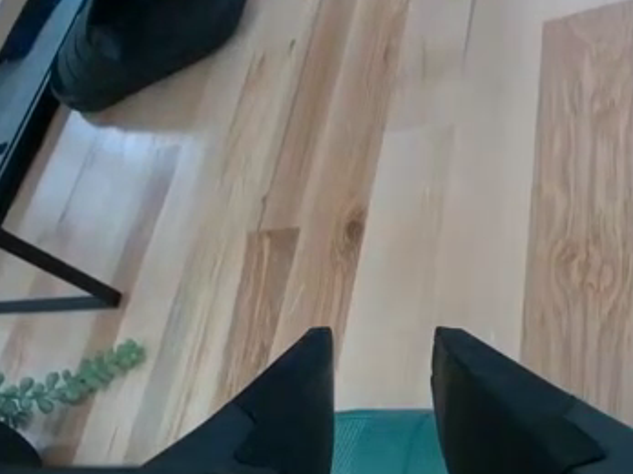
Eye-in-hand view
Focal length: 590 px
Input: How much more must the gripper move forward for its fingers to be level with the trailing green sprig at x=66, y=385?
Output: 0.225 m ahead.
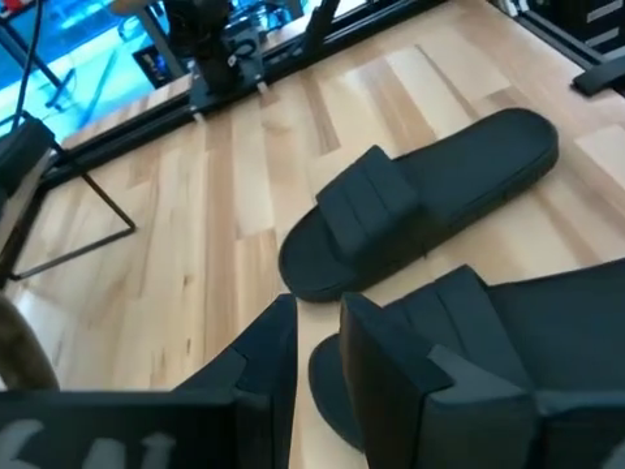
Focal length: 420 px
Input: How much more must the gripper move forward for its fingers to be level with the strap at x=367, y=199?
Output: 0.209 m ahead.
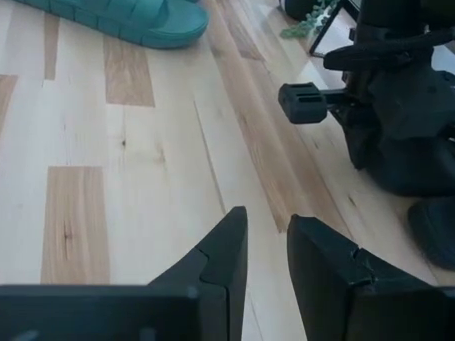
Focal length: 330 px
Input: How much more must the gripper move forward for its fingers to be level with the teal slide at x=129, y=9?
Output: 0.288 m ahead.
